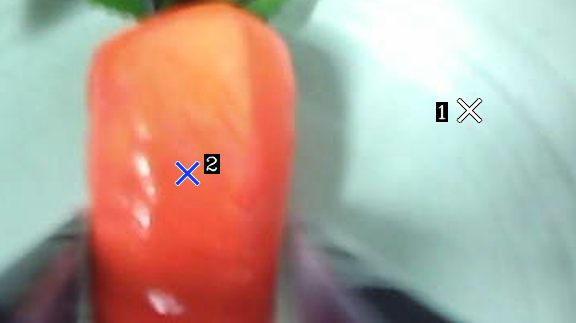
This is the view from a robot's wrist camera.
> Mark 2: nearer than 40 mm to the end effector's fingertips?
yep
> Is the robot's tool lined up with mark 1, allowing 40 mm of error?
nope
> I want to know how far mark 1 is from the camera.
150 mm
